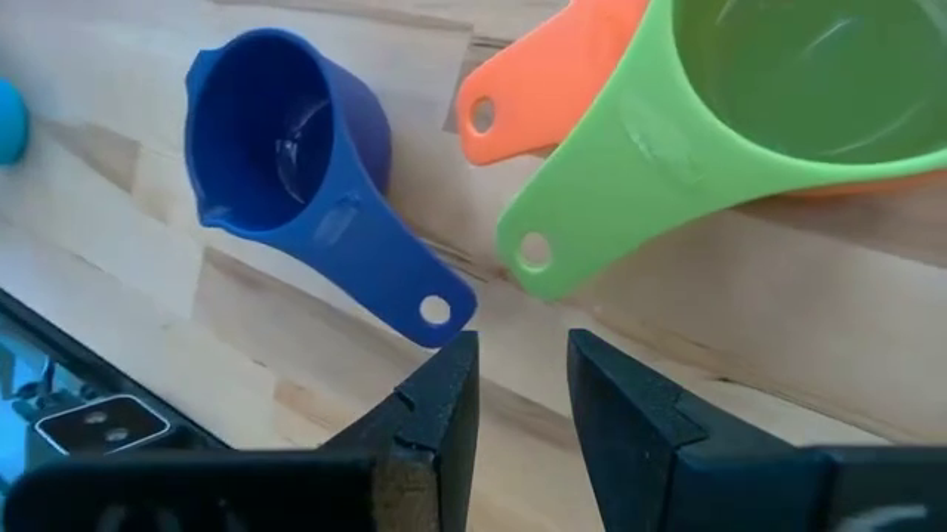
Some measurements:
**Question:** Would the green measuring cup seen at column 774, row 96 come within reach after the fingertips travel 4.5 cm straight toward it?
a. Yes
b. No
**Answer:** b

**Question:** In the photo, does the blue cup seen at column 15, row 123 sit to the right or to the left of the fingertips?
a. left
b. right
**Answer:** a

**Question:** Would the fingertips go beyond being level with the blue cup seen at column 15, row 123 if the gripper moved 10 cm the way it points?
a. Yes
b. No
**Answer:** b

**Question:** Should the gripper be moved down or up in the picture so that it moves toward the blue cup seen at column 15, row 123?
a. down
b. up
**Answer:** b

